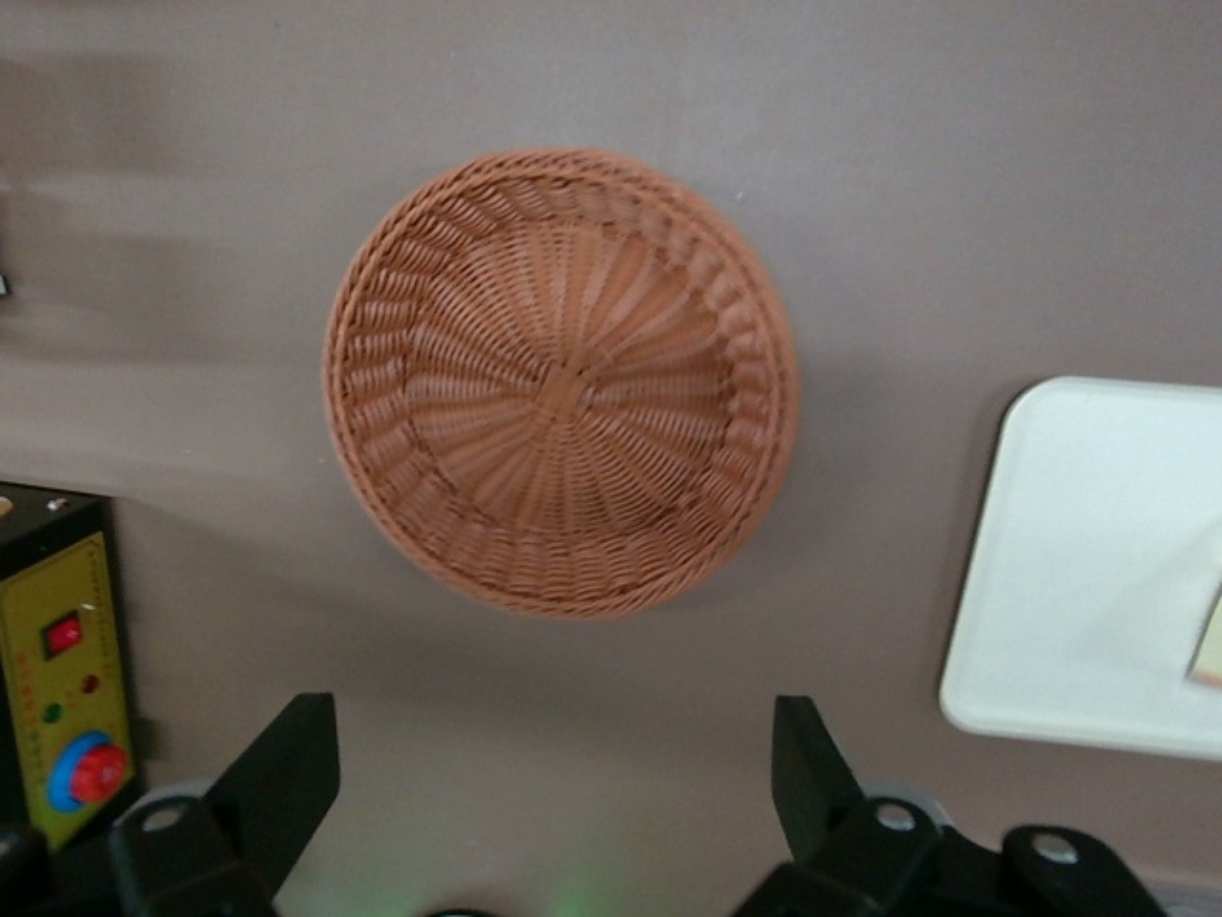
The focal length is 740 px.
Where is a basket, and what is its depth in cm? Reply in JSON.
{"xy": [562, 373], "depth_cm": 48.6}
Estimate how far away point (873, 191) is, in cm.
44.9
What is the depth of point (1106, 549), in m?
0.501
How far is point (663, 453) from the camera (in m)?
0.497
